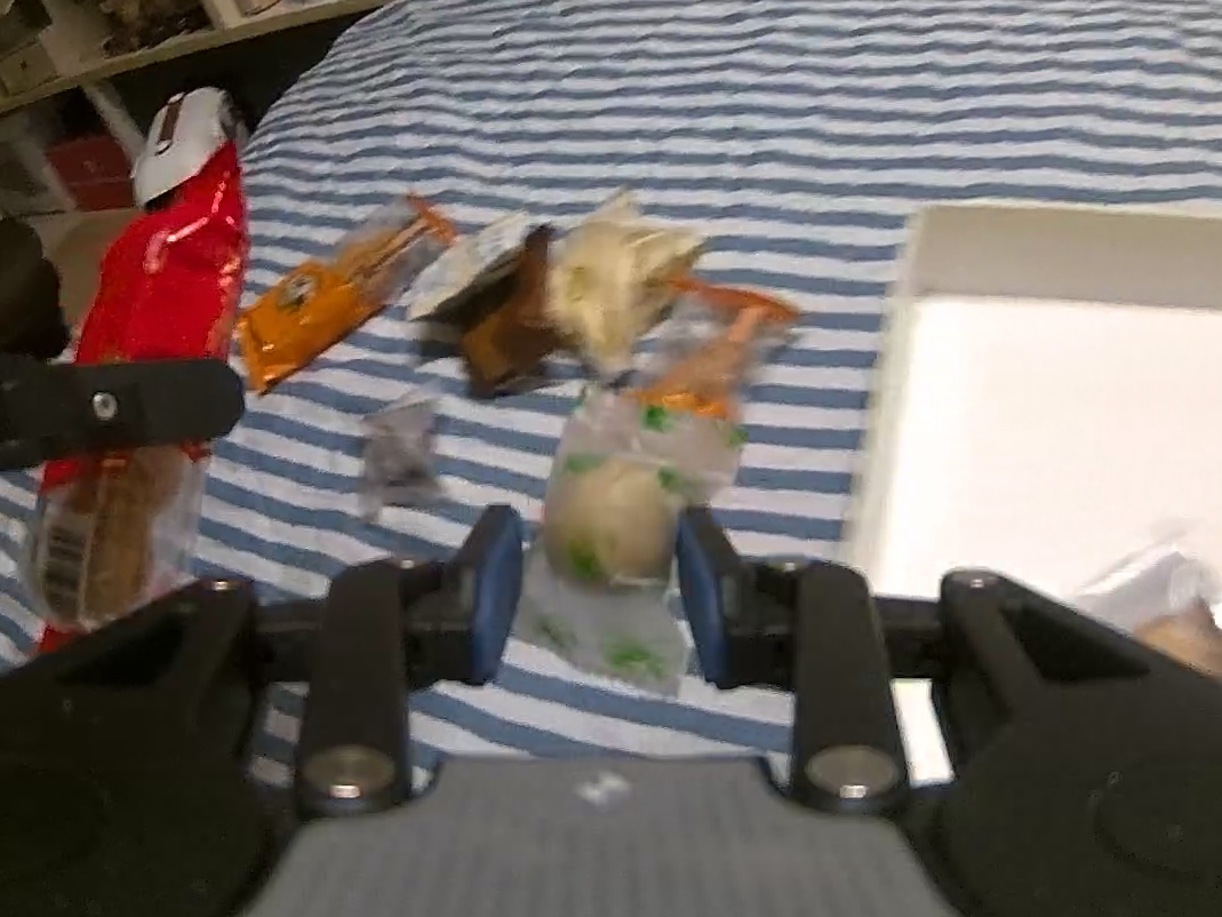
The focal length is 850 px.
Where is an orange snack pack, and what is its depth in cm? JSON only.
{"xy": [319, 304], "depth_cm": 43.0}
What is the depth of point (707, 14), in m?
0.56
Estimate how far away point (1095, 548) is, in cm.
26.9
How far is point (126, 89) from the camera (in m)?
1.07
